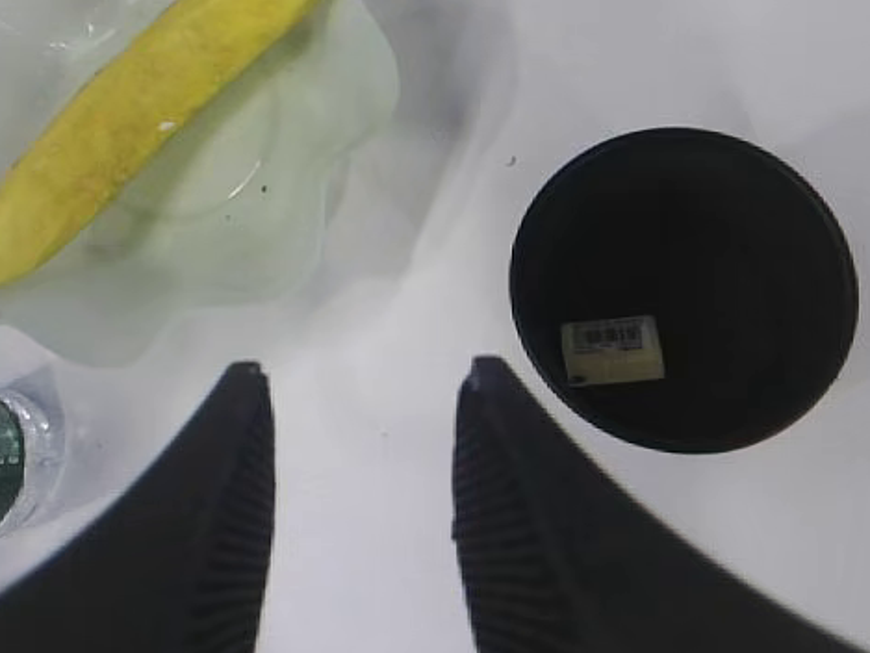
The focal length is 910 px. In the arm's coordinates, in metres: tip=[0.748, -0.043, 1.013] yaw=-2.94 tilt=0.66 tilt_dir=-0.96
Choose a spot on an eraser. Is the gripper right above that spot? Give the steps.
Eraser: at (616, 349)
Where the gripper would land: (527, 361)
Gap right in the image: about 0.033 m
Gap up in the image: about 0.005 m
Image right, in the arm's axes = (cos(yaw), sin(yaw)) = (cos(-2.94), sin(-2.94)) = (-0.980, -0.200)
Image up, in the arm's axes = (-sin(yaw), cos(yaw)) = (0.200, -0.980)
Move = gap right * image right + gap up * image up = 0.033 * (-0.980, -0.200) + 0.005 * (0.200, -0.980) = (-0.031, -0.011) m
Goal = tip + move = (0.748, -0.043) + (-0.031, -0.011) = (0.717, -0.054) m
Length of the move = sqrt((-0.031)^2 + (-0.011)^2) = 0.033 m
Lined up (within 0.02 m)? 0.033 >= 0.02, so no
